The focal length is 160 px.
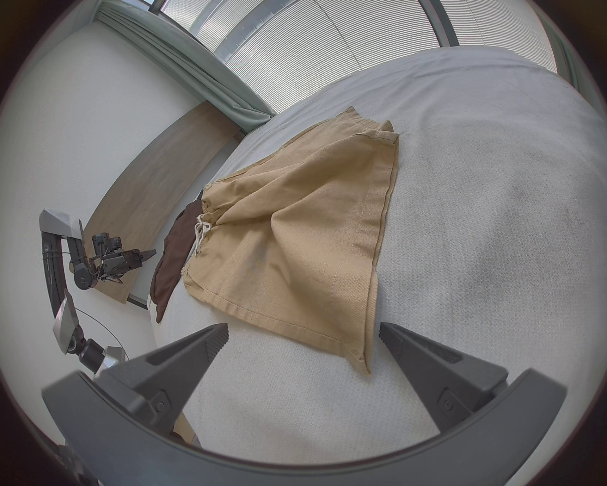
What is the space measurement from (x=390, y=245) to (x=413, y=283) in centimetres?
3.4

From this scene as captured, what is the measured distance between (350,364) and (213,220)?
39.8 cm

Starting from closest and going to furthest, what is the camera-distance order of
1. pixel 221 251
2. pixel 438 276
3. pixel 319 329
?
pixel 438 276 < pixel 319 329 < pixel 221 251

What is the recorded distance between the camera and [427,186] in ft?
0.382

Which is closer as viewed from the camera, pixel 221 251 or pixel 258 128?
pixel 221 251

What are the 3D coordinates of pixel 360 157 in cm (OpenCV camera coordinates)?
(6.1, -9.1, 15.5)

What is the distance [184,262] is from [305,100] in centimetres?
99.9

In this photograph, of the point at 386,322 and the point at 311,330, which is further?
the point at 311,330

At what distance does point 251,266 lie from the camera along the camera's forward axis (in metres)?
0.197

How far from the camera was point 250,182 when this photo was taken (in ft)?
0.812

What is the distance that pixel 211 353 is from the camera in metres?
0.070

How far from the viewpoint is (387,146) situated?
0.467 feet

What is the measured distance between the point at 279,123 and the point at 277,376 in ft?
2.785

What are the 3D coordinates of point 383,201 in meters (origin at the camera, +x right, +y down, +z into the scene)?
(0.071, -0.038, 0.134)

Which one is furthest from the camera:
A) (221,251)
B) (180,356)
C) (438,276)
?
(221,251)

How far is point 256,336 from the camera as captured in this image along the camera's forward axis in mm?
147

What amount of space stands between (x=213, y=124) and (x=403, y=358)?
61.09 inches

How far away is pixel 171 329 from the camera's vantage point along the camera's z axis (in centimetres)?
28.4

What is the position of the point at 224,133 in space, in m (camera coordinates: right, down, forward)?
(-0.618, -0.878, 1.079)

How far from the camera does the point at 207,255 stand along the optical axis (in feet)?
1.056

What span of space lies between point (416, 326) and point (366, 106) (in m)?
0.392

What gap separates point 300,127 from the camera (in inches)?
16.73

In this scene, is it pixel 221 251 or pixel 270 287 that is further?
pixel 221 251
